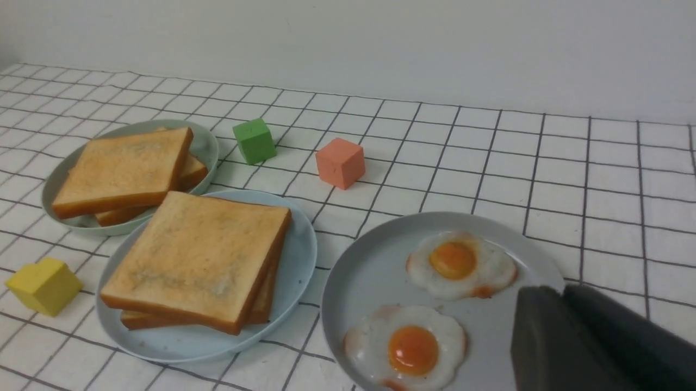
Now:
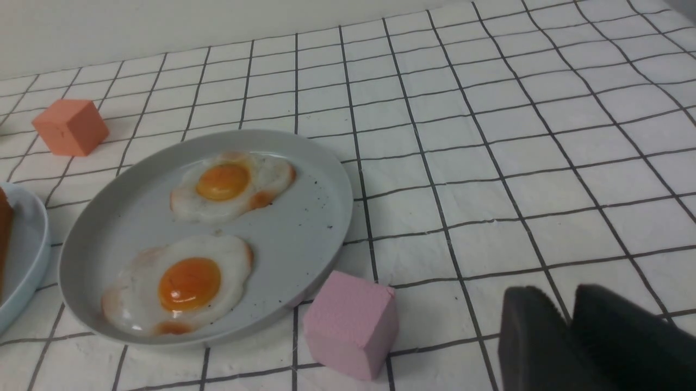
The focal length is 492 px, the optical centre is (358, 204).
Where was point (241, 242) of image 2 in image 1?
[461, 329]
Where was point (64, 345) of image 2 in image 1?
[311, 362]
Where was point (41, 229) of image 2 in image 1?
[309, 250]
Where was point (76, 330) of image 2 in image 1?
[322, 353]
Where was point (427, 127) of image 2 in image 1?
[658, 269]
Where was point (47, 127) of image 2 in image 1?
[325, 161]
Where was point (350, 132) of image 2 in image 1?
[577, 246]
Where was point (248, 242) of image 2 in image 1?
[465, 330]
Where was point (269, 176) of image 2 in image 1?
[494, 270]
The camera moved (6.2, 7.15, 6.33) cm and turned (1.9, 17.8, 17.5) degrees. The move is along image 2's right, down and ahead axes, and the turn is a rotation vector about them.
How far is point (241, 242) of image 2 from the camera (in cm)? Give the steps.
In image 1: (461, 329)
Lens distortion: small
Without the rotation = (461, 329) rotated by (-1.9, -17.8, -17.5) degrees = (344, 330)
Shift in x = 344 - 241 = 103 px
Pixels from centre = 344 - 358 = -14 px
Depth = (focal length × move right - pixels from centre × move ahead) / shift = (492 × 6.2 - (-14) × 6.33) / 103 = (3050.4 - (-88.62)) / 103 = 3139.02 / 103 = 30.5 cm
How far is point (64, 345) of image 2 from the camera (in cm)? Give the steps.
In image 1: (311, 362)
Lens distortion: small
Without the rotation = (311, 362) rotated by (-1.9, -17.8, -17.5) degrees = (206, 423)
Shift in x = 206 - 64 = 142 px
Pixels from centre = 206 - 358 = -152 px
Depth = (focal length × move right - pixels from centre × move ahead) / shift = (492 × 6.2 - (-152) × 6.33) / 142 = (3050.4 - (-962.16)) / 142 = 4012.56 / 142 = 28.3 cm
